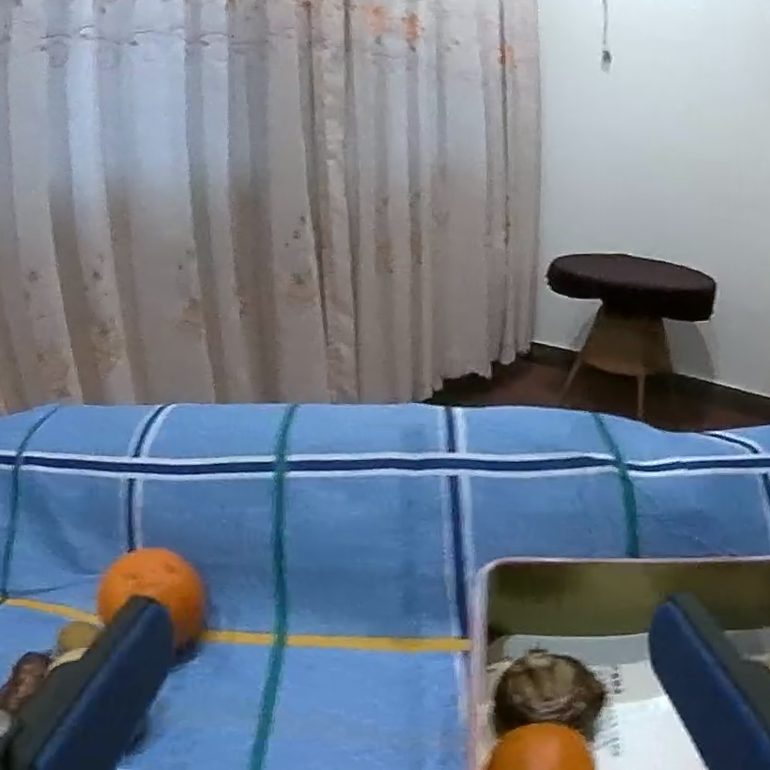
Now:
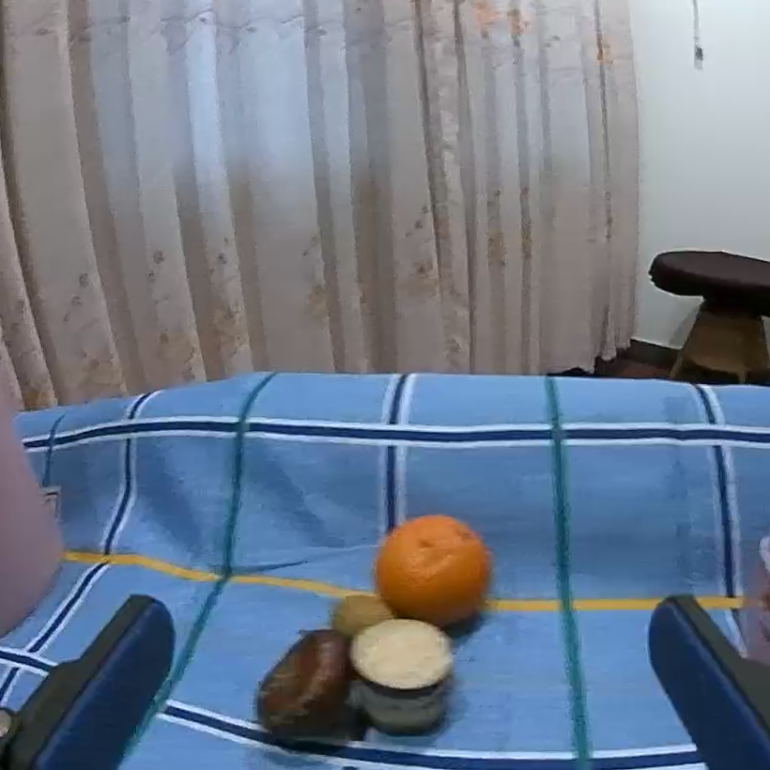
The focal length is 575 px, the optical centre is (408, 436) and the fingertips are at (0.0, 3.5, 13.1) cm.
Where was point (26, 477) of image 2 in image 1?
out of view
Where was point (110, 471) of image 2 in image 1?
out of view
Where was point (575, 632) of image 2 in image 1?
[279, 668]
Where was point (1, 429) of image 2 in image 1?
out of view
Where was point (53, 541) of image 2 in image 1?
out of view
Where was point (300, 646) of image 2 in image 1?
[15, 666]
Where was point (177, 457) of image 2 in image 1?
out of view
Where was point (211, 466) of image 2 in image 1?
out of view
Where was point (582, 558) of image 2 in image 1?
[303, 592]
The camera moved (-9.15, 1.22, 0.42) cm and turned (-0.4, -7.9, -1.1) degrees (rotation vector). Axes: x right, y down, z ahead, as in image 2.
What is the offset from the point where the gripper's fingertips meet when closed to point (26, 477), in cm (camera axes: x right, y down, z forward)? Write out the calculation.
In image 1: out of view, so can't triangulate
Depth ~ 25.4 cm
Right of the camera ~ -20.1 cm
Down from the camera ~ 2.2 cm
Offset = (right, down, depth) - fingertips = (-20.1, 2.2, 25.4) - (0.0, 3.5, 13.1) = (-20.1, -1.3, 12.3) cm
Between the fingers? no
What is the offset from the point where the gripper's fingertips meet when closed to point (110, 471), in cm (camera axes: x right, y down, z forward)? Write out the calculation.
In image 1: out of view, so can't triangulate
Depth ~ 30.2 cm
Right of the camera ~ -17.4 cm
Down from the camera ~ 2.1 cm
Offset = (right, down, depth) - fingertips = (-17.4, 2.1, 30.2) - (0.0, 3.5, 13.1) = (-17.4, -1.4, 17.1) cm
Between the fingers? no
